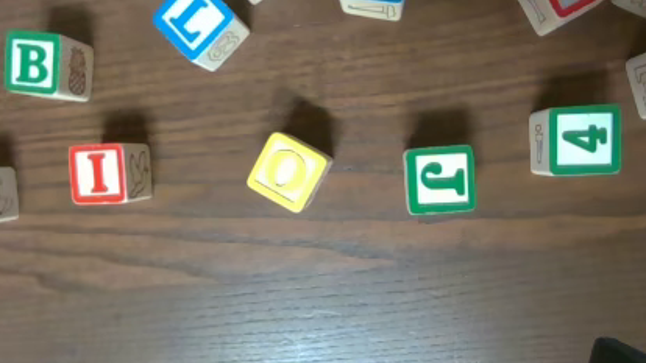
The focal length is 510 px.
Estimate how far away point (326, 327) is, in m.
0.277
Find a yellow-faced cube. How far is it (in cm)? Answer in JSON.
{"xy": [292, 165], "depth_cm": 23.9}
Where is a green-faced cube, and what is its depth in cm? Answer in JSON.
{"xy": [576, 134], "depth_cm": 22.1}
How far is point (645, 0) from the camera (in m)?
0.224
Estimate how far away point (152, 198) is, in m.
0.282
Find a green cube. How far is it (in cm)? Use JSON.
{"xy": [49, 61], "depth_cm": 24.9}
